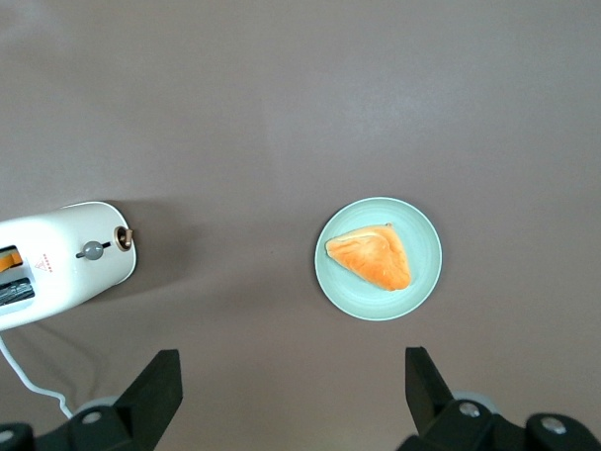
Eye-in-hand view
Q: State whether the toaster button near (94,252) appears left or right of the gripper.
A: left
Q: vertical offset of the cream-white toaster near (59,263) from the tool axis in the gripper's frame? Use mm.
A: down by 43 millimeters
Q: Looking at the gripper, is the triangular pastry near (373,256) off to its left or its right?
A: right
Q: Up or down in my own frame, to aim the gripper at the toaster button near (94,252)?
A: down
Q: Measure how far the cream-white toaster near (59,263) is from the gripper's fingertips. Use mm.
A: 425 millimeters
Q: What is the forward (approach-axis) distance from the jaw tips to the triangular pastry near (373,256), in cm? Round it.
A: 41 centimeters
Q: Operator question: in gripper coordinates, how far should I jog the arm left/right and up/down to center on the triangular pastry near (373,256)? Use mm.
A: right by 86 millimeters / down by 63 millimeters
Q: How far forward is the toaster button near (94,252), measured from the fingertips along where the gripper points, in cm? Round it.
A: 31 centimeters
